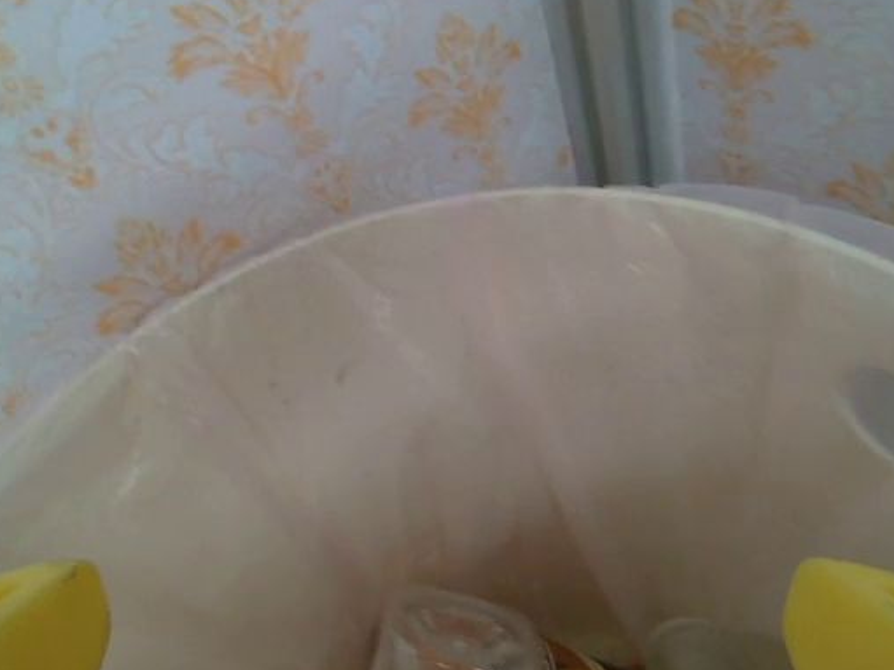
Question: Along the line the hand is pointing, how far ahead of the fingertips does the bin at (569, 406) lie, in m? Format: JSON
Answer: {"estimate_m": 0.141}

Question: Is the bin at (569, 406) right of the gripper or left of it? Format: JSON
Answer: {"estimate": "right"}

